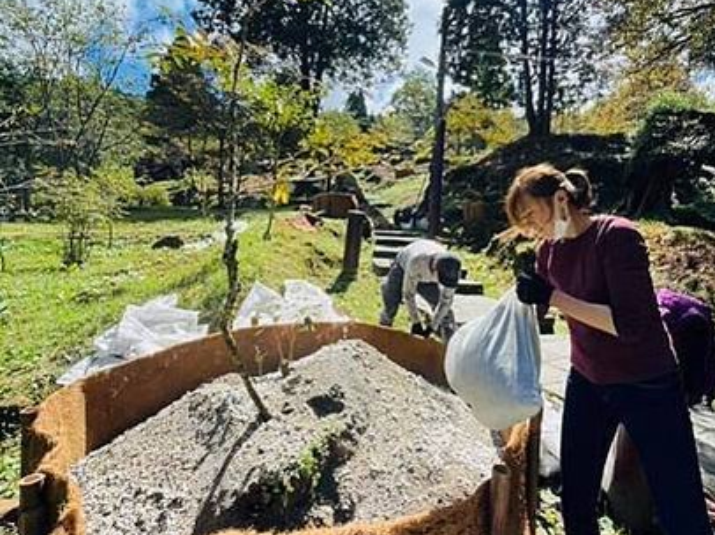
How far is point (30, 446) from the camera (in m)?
1.746
